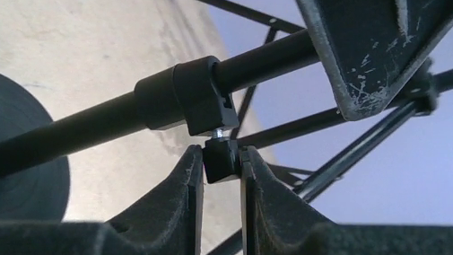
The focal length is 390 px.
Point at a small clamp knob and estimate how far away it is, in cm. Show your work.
Location: (222, 153)
Edge pixels: (217, 132), (225, 180)
Apparent size = √((225 − 217)² + (180 − 132)²) = 49 px
True size ≈ 1.7 cm
Distance = focal length × true size ÷ apparent size = 390 × 1.7 ÷ 49 = 13.5 cm
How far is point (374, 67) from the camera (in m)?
0.117
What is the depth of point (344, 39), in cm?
10.9
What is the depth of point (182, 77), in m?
0.137
